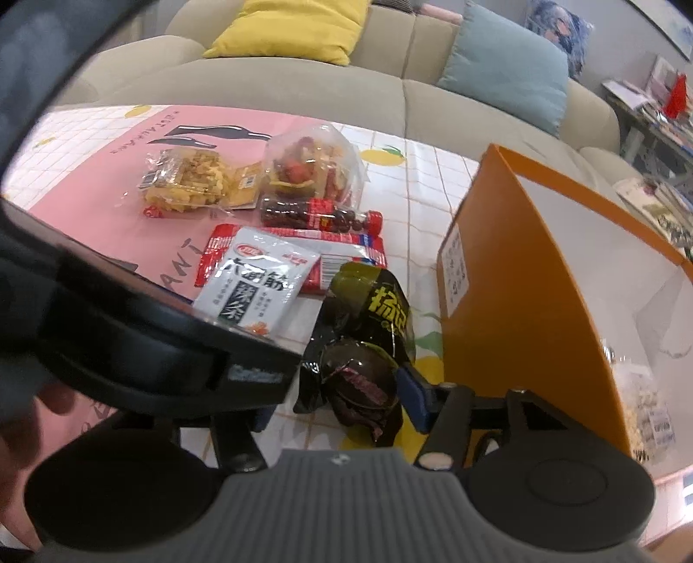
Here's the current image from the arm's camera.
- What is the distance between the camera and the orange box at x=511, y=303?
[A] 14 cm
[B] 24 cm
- A
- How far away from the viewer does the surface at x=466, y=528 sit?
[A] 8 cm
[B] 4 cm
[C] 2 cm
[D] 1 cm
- B
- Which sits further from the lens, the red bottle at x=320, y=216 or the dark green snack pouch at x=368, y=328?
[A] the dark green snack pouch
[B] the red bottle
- B
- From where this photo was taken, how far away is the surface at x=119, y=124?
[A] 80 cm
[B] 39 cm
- B
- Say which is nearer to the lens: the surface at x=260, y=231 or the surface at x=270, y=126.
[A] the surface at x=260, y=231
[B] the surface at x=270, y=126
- A
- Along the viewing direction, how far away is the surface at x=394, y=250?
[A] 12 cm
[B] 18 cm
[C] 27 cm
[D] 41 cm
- C
